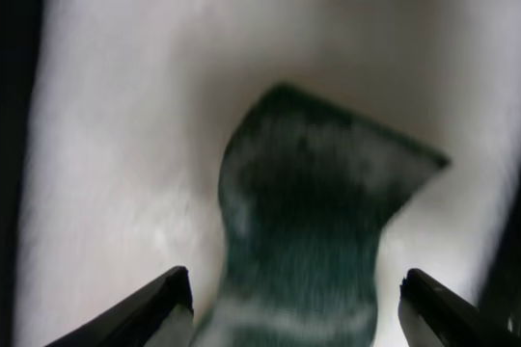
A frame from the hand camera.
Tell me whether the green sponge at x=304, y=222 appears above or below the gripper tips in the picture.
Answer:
Above
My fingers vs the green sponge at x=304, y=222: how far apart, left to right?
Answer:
Right by 0.4 cm
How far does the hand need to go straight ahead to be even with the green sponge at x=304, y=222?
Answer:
Approximately 2.3 cm
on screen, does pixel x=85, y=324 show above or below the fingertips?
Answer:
Below
